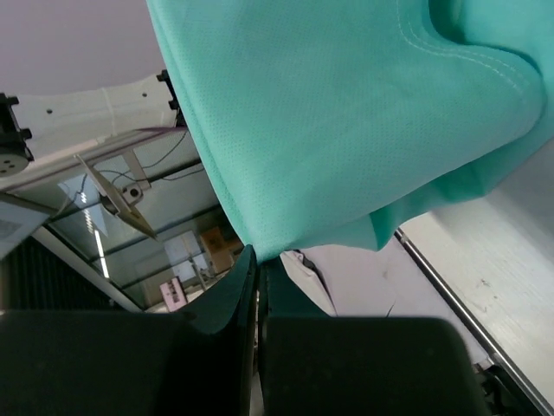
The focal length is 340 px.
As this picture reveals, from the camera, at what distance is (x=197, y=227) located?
17.230 feet

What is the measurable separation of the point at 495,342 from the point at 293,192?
258mm

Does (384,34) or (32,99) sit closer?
(384,34)

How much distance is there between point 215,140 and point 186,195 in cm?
478.5

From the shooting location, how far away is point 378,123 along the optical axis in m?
0.13

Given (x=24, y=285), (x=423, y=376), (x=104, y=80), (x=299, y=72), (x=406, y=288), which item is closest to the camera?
(x=423, y=376)

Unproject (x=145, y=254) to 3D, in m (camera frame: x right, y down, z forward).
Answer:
(-1.998, 0.623, 5.141)

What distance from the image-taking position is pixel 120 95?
1.547 feet

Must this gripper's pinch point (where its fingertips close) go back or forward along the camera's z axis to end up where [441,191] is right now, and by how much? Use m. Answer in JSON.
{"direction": "forward", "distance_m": 0.076}

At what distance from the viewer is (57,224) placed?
417.7 centimetres

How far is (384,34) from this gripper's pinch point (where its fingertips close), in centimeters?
11.4

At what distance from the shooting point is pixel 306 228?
12.2cm

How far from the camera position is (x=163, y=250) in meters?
5.23

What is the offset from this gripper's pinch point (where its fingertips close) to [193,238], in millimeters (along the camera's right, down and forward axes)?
(-1288, 375, 5089)

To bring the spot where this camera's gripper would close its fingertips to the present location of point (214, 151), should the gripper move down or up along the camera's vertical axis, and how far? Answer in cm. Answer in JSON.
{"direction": "up", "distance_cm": 4.1}

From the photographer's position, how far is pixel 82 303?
176.17 inches

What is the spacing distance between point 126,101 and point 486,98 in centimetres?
46.0

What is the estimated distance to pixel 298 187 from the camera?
121 mm

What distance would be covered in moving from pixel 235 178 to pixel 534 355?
10.16 inches

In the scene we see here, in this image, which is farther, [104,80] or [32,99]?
[104,80]

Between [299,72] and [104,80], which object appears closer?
[299,72]

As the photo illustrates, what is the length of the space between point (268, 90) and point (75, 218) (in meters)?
4.84

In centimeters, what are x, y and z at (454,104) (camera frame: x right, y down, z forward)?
(7.2, -4.4, 13.7)

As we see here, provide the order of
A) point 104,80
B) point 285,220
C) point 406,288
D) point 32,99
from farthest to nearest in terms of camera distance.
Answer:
point 104,80 > point 32,99 > point 406,288 > point 285,220

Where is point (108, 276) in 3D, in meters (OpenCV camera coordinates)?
(-2.526, 0.938, 5.045)

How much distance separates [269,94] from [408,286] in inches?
11.83

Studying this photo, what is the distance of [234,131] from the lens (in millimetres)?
131
